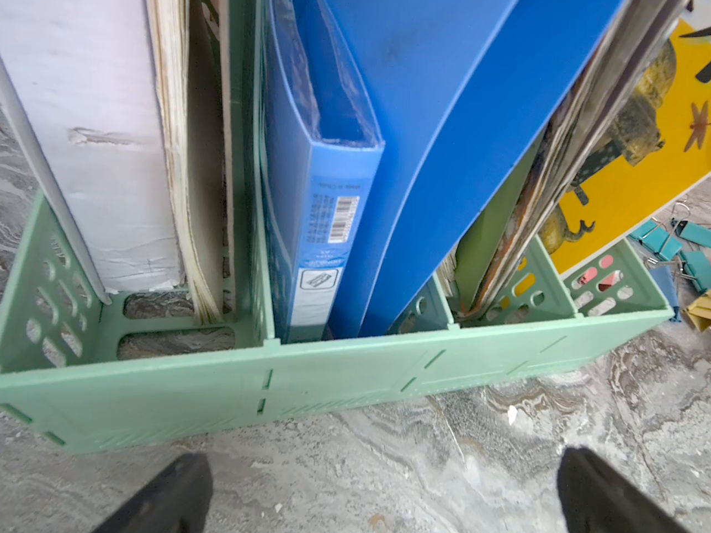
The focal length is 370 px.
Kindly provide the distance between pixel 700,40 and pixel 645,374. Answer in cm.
About 24 centimetres.

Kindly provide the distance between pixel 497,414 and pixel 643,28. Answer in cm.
About 21 centimetres.

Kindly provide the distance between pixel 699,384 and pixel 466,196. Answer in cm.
About 35 centimetres.

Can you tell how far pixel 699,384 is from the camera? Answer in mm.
Roughly 308 millimetres from the viewpoint.

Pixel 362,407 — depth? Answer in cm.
Somewhere near 22 centimetres.

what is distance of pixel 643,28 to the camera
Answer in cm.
About 10 centimetres.

